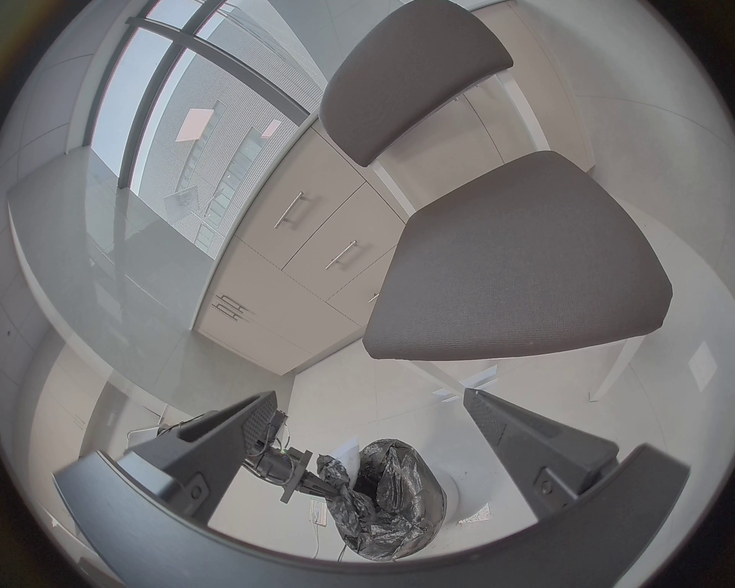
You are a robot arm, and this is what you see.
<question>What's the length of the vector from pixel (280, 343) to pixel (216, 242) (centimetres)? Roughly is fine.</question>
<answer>87</answer>
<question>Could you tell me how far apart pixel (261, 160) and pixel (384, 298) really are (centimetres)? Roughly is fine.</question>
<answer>105</answer>
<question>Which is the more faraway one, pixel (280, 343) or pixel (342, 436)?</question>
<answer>pixel (280, 343)</answer>
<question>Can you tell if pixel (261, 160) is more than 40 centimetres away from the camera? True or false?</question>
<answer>True</answer>
